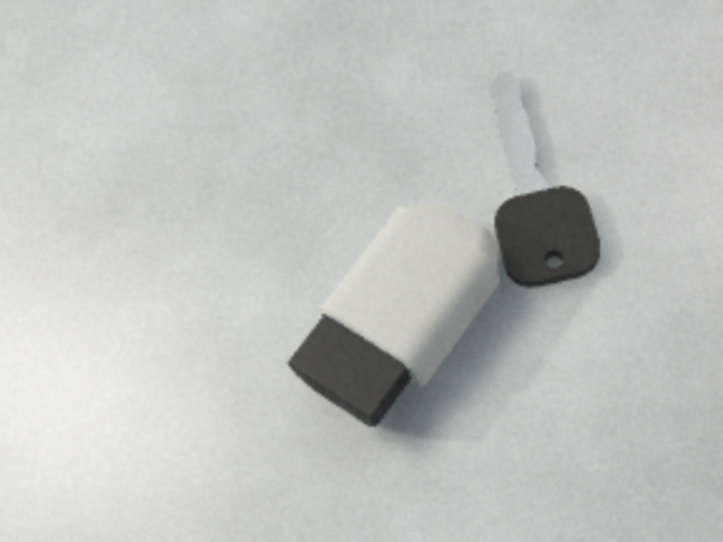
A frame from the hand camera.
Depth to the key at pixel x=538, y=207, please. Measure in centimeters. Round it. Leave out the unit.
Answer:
22
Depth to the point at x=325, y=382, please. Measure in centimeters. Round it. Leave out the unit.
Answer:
20
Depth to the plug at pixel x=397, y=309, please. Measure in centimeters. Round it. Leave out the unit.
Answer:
20
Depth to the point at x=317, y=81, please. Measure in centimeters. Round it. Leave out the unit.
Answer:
25
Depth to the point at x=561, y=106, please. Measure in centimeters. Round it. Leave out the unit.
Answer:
24
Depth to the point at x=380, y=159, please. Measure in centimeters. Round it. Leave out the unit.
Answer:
24
